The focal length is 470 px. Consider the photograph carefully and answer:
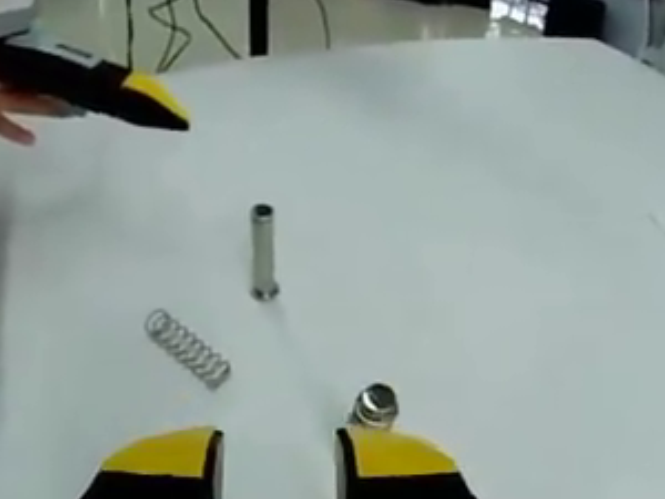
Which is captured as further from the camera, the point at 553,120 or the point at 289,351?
the point at 553,120

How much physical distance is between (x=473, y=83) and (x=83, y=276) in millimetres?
501

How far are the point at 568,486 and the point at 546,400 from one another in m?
0.050

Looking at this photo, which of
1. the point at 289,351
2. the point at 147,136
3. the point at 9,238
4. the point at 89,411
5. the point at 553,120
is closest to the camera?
the point at 89,411

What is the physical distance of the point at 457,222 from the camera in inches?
12.97

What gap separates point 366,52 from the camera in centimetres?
61.1

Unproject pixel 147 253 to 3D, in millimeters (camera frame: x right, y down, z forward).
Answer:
(-116, 3, 281)

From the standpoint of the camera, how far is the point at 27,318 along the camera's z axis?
229 millimetres

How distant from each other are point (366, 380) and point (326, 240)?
0.352 ft

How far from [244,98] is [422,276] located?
29.0cm

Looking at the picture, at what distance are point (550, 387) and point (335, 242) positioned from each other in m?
0.160

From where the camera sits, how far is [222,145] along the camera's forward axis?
390mm

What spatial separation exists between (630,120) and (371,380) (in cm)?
55.5

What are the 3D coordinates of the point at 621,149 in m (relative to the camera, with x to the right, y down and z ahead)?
(0.339, -0.108, 0.462)

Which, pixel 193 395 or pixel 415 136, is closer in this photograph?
pixel 193 395

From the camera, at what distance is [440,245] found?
309mm

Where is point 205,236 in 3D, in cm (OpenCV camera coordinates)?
(-8.3, -0.9, 29.8)

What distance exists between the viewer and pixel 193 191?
33.4cm

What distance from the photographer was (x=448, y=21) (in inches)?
159.35

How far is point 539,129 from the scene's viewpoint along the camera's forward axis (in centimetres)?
46.8

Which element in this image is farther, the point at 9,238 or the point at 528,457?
the point at 9,238

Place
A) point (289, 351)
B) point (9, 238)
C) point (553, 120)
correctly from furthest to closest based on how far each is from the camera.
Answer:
point (553, 120)
point (9, 238)
point (289, 351)

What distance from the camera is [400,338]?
0.247 m
